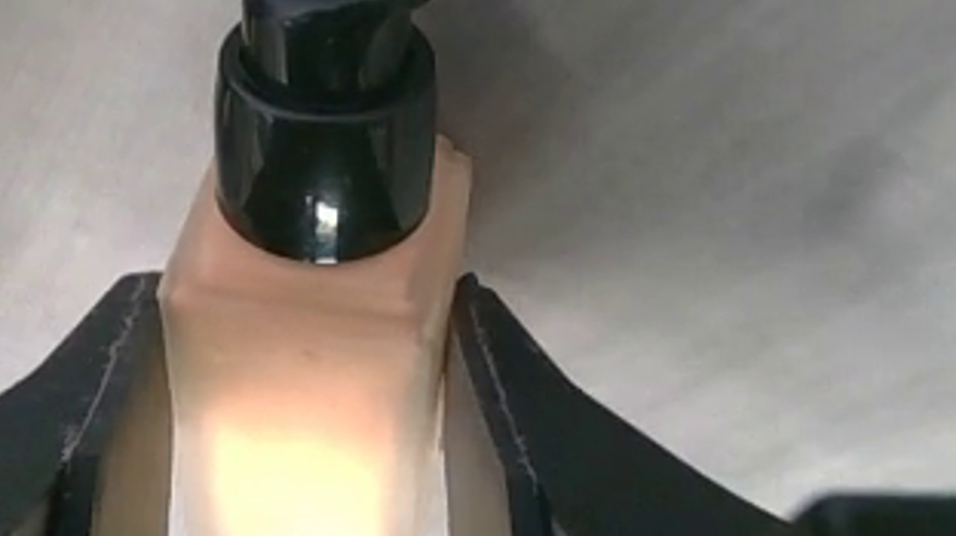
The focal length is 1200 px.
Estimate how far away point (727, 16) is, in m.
0.12
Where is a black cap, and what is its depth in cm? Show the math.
Location: (326, 120)
Opposite edges: (215, 94), (433, 98)
Size in the image = √((433 - 215)² + (98 - 94)²) = 218 px
Actual size ≈ 2.2 cm
Depth = focal length · actual size / size in the image = 1200 · 2.2 / 218 = 12.1 cm
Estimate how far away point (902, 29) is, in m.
0.11
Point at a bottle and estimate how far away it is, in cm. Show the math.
Location: (307, 292)
Opposite edges: (175, 252), (451, 290)
Size in the image = √((451 - 175)² + (290 - 252)²) = 279 px
Actual size ≈ 3.1 cm
Depth = focal length · actual size / size in the image = 1200 · 3.1 / 279 = 13.3 cm
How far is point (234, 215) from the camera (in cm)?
13.2
